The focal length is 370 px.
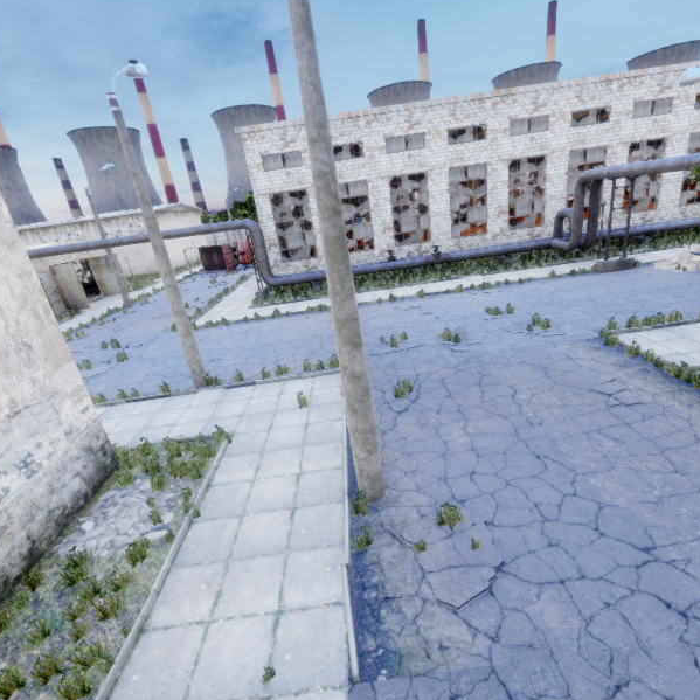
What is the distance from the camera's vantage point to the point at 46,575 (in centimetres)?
668

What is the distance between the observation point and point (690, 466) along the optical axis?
22.3ft

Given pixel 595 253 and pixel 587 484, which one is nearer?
pixel 587 484

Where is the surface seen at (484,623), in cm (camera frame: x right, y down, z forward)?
(176, 358, 488)

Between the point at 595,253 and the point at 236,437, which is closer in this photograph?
the point at 236,437

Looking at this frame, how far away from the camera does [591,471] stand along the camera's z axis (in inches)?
277

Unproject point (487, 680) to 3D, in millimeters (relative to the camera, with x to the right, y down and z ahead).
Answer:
(1596, 3820, 4306)

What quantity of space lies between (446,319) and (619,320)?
642cm

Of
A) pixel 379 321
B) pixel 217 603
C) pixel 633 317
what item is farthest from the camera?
pixel 379 321

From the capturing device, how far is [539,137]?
2695 centimetres

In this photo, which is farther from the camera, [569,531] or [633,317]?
[633,317]

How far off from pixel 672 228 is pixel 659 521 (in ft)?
92.3

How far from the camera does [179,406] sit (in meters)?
12.3

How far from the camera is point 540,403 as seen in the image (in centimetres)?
940

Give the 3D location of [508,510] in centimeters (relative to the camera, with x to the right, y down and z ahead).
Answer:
(278, 280, 649)

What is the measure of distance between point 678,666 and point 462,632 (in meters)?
2.35

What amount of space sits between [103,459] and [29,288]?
13.6 ft

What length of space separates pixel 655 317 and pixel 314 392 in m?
11.8

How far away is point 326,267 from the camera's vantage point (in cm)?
570

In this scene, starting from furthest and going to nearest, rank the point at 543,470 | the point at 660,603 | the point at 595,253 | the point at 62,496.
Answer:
the point at 595,253
the point at 62,496
the point at 543,470
the point at 660,603

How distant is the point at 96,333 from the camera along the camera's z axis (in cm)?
2365

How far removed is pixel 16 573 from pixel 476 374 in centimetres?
1117

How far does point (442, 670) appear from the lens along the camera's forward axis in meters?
4.47
